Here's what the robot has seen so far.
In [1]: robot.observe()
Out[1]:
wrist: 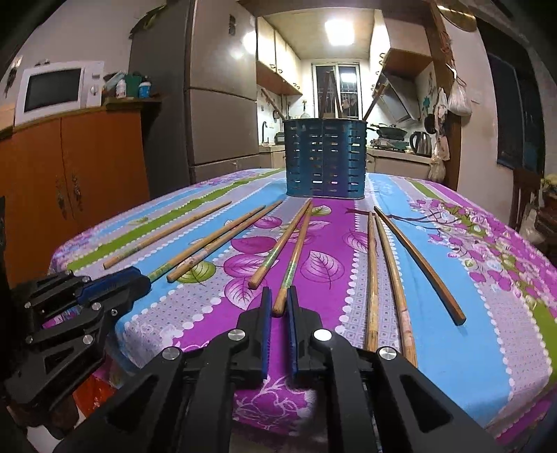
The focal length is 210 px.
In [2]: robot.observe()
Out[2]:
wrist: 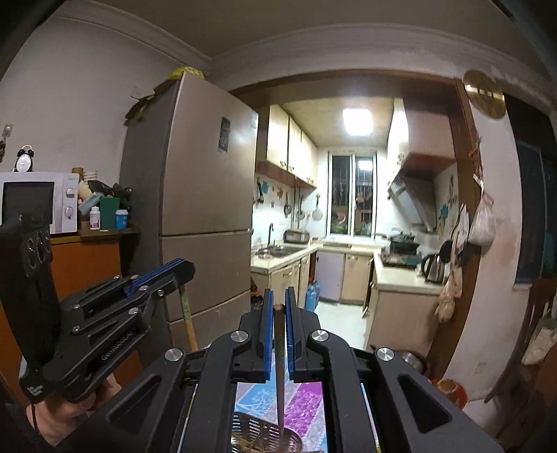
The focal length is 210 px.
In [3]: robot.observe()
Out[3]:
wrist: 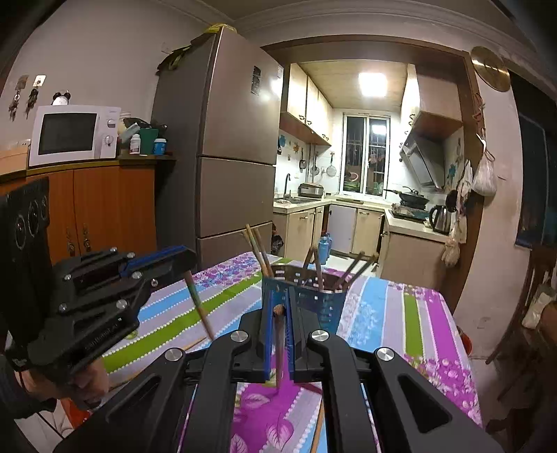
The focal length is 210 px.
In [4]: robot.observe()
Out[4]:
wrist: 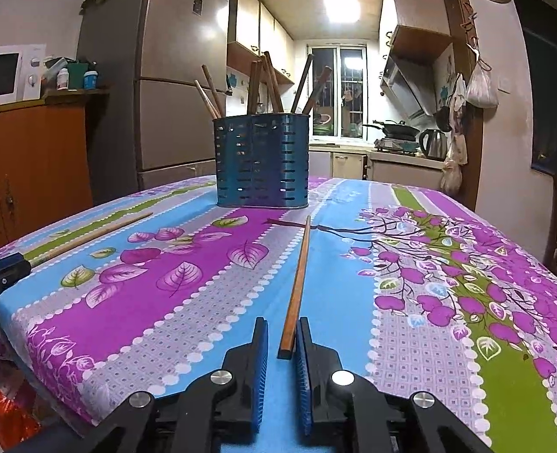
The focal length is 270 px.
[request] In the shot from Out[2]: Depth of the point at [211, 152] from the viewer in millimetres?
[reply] 864 mm
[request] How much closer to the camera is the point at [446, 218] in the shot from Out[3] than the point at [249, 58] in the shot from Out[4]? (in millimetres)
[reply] 906 mm
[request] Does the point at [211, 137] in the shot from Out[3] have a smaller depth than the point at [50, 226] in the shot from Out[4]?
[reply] No
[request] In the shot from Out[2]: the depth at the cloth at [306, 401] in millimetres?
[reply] 444 mm
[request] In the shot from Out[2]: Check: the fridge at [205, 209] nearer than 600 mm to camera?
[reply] No
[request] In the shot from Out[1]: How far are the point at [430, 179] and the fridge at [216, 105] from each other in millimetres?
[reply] 1412 mm
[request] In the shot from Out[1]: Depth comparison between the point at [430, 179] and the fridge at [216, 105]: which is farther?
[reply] The point at [430, 179]
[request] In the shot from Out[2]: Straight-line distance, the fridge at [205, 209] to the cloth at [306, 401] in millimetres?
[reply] 805 mm
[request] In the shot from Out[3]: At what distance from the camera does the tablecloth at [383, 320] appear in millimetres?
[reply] 446 mm
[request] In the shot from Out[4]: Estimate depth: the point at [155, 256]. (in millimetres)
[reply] 232 mm
